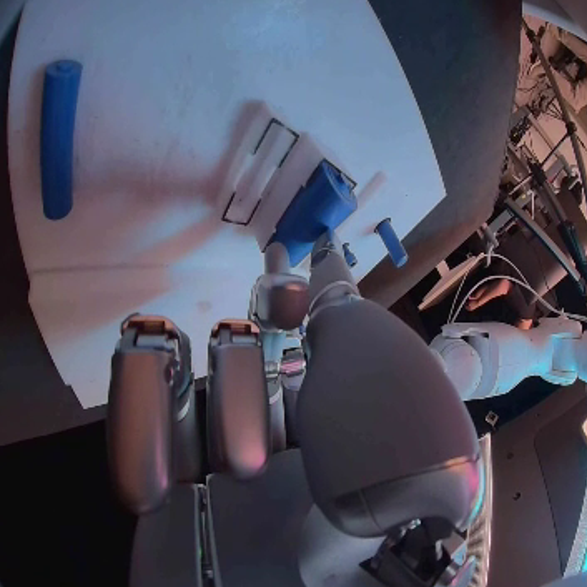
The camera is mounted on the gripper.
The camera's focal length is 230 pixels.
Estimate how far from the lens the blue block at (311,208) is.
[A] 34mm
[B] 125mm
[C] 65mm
B
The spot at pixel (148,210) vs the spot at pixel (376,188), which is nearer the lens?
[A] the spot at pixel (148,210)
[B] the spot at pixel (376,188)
A
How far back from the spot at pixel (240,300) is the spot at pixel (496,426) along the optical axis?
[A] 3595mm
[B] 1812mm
B
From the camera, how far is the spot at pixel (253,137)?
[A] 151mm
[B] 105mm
B
